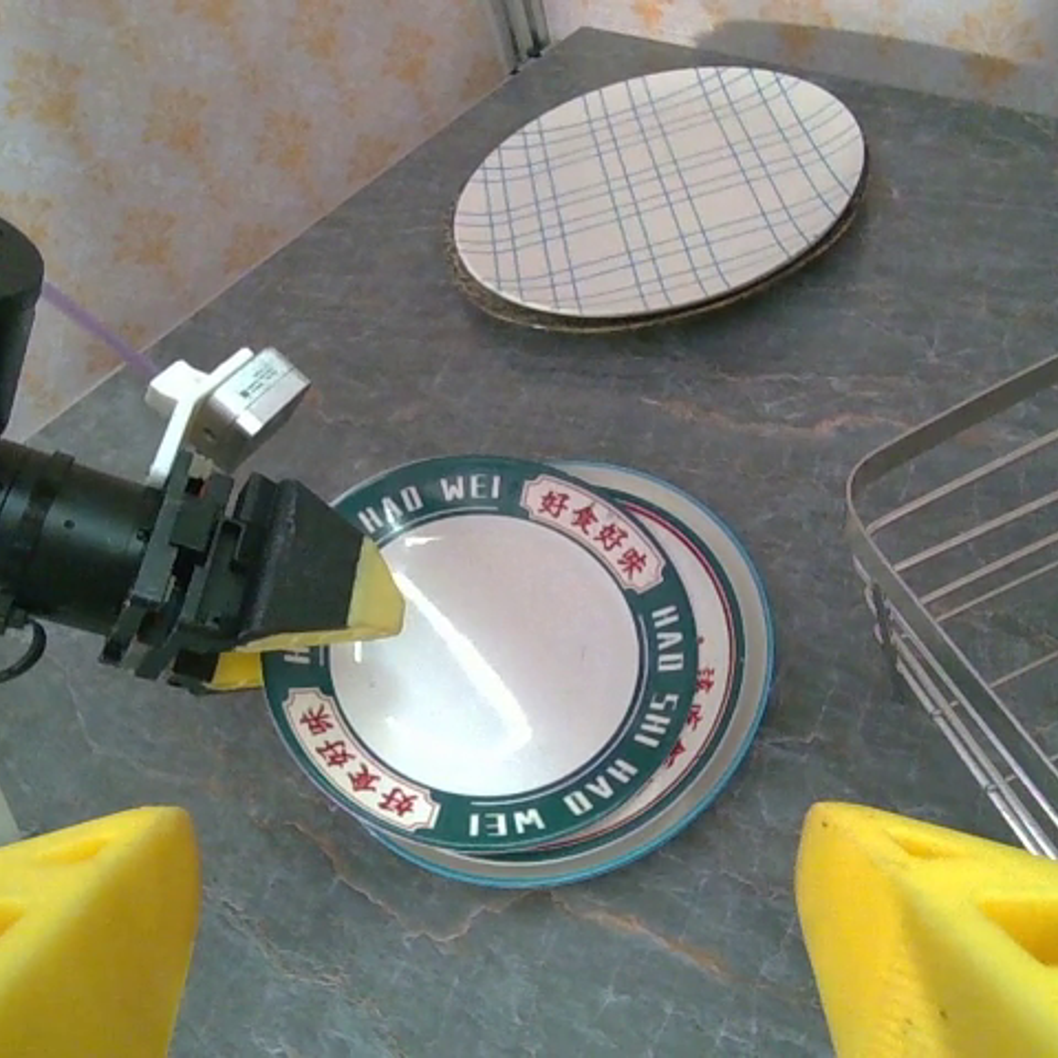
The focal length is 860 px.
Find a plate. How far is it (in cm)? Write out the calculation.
Pixel: (521, 710)
Edges: (410, 837), (572, 477)
Span in pixels = √((572 - 410)² + (837 - 477)²) = 395 px
Actual span ≈ 16.7 cm
Distance = focal length · actual span / span in pixels = 860 · 16.7 / 395 = 36.4 cm
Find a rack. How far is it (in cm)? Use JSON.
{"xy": [1021, 527], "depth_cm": 37.0}
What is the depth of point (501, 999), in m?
0.32
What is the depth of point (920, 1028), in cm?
6.9
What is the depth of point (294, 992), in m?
0.34
